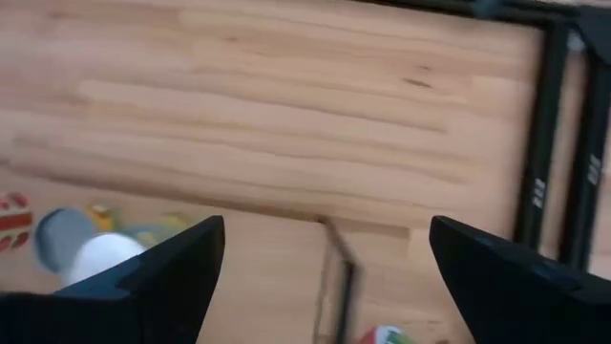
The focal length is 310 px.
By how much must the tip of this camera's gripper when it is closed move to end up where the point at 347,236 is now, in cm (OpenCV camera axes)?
(4.1, 5.4, 24.7)

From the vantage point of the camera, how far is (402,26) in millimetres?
364

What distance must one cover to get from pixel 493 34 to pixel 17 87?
0.57 metres

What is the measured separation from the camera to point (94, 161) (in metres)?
0.36

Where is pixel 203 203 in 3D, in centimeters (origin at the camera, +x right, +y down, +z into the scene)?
(-11.5, 3.4, 35.8)

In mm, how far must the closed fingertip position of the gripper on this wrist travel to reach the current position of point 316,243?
254

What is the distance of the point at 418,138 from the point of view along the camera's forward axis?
0.36 metres

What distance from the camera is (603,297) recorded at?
2.26 inches

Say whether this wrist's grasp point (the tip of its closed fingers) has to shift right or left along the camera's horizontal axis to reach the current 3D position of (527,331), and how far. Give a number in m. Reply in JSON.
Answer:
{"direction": "right", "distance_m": 0.040}

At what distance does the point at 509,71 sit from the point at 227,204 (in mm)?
366

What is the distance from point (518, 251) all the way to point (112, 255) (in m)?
0.23

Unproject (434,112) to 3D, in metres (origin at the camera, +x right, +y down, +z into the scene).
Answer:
(0.154, -0.072, 0.360)

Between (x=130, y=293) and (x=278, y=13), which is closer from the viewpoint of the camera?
(x=130, y=293)

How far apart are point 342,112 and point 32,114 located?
0.37 m

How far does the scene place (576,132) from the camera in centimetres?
35.0

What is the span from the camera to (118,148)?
36.0 cm

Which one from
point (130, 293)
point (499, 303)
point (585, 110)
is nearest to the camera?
point (130, 293)

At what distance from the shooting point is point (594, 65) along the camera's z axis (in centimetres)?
34.9

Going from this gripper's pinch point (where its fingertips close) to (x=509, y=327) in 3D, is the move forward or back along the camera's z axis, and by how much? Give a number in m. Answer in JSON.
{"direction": "back", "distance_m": 0.036}

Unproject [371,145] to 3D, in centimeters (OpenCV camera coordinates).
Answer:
(8.0, -3.3, 35.9)

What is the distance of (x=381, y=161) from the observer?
0.36 meters

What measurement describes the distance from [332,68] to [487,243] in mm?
314

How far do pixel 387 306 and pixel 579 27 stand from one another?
0.38 metres

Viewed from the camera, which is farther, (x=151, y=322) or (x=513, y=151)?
(x=513, y=151)

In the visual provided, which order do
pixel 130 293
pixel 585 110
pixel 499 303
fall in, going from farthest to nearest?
pixel 585 110 > pixel 499 303 > pixel 130 293

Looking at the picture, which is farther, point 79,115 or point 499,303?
point 79,115

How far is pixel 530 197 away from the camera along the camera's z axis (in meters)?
0.35
